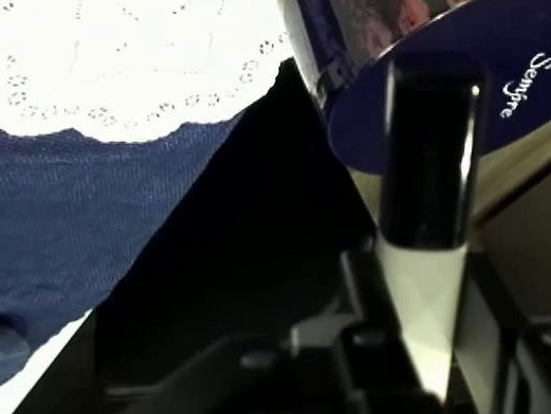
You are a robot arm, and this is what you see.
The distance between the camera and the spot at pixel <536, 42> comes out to 286 millimetres.
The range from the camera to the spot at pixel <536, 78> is 312 millimetres.
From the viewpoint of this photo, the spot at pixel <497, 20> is 267 millimetres away.
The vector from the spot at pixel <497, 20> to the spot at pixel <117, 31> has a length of 305 millimetres.
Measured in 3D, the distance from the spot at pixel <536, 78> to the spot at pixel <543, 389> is 221 millimetres.
